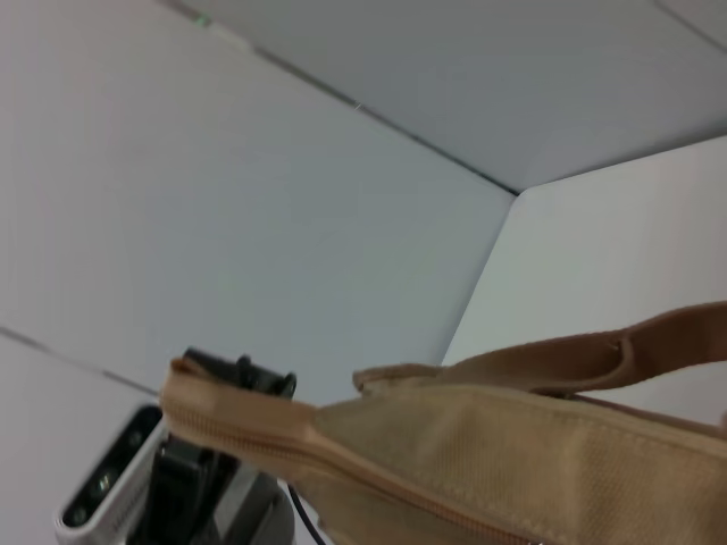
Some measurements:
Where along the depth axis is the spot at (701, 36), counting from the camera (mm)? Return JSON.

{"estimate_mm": 477}

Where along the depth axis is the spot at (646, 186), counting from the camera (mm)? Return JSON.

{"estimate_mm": 621}

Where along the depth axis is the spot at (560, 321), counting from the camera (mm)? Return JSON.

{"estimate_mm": 640}

